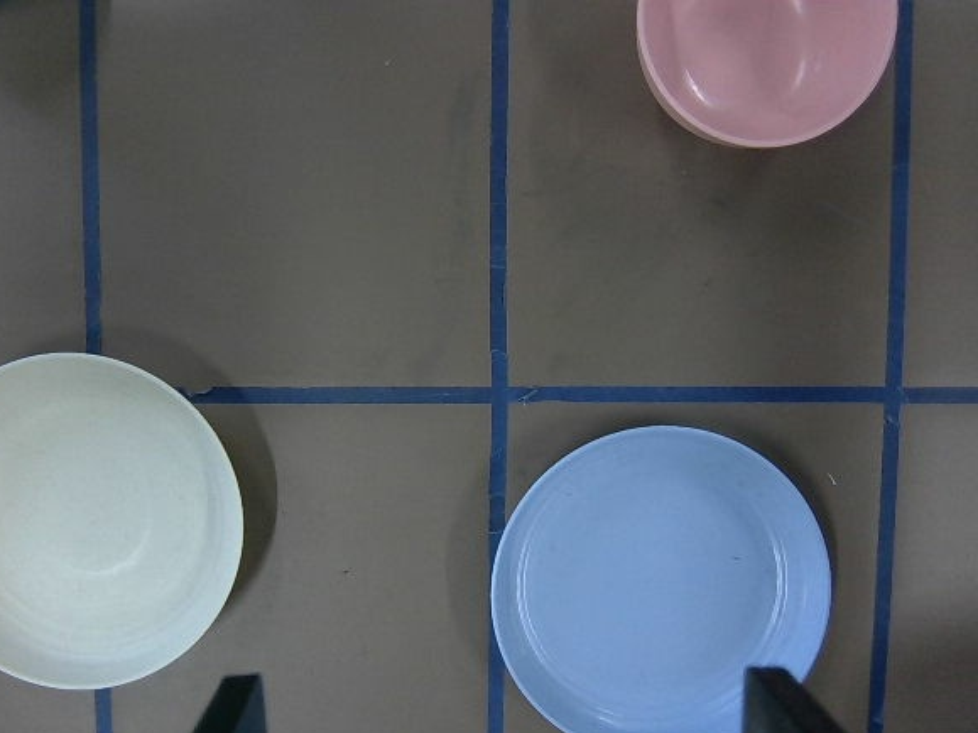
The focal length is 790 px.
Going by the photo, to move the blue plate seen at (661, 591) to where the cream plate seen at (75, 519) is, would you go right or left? left
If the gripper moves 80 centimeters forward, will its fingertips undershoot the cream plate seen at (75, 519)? no
